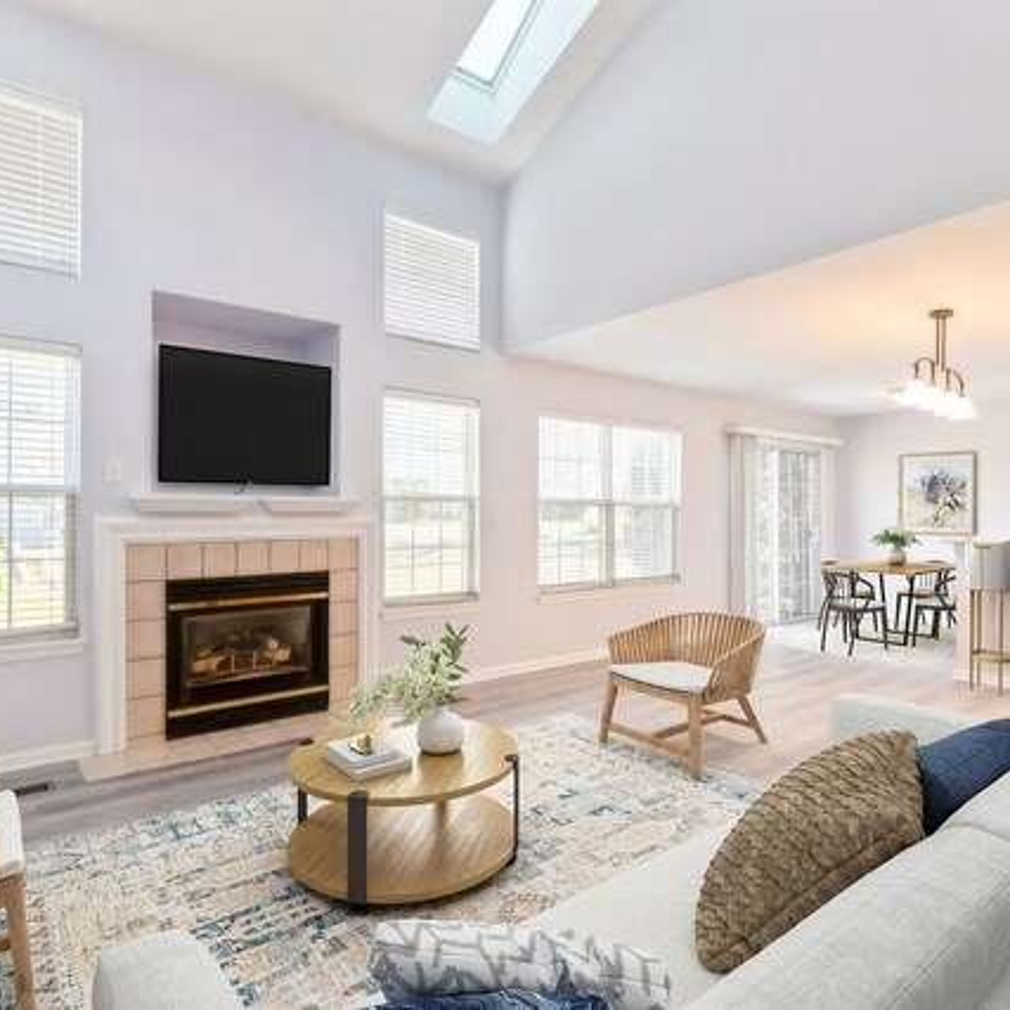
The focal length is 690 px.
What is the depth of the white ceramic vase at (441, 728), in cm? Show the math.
Opposite edges: (416, 731), (465, 731)
Physical span ~ 18.9 cm
Span in pixels = 465 - 416 = 49 px
Depth = focal length * physical span / span in pixels = 690 * 18.9 / 49 = 266.1 cm
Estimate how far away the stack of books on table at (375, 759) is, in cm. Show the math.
Opposite edges: (322, 753), (412, 765)
Physical span ~ 32.4 cm
Span in pixels = sqrt((412 - 322)**2 + (765 - 753)**2) = 91 px
Depth = focal length * physical span / span in pixels = 690 * 32.4 / 91 = 245.7 cm
